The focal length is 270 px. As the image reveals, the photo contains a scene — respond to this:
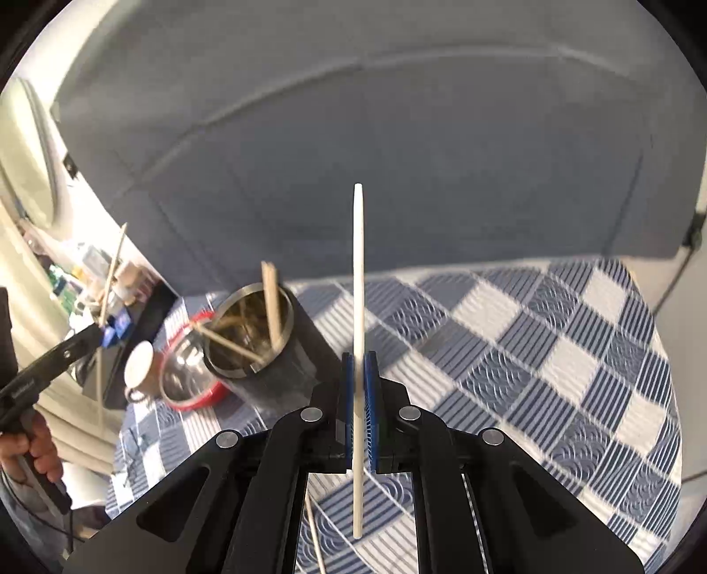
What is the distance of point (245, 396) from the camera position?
23.3 cm

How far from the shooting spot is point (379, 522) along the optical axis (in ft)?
0.712

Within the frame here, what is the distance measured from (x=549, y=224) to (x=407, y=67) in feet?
0.902

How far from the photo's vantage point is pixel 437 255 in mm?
389

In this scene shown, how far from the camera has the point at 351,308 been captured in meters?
0.419

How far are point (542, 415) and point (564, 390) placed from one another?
1.78 inches

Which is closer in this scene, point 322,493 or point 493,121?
point 493,121

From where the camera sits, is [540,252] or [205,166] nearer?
[205,166]

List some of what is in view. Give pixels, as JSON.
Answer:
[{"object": "holder", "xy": [264, 348]}]

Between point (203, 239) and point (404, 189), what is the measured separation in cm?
35.1

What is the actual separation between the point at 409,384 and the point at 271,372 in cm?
17.9

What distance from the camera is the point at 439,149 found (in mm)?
261

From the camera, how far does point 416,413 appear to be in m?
0.078

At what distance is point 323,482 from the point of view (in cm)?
26.4

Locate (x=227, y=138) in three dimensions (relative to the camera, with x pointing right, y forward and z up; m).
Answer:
(-0.155, 0.274, 0.194)

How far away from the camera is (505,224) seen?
1.053 ft

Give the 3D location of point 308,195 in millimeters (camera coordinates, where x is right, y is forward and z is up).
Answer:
(-57, 337, 128)

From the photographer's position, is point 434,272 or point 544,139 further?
point 434,272
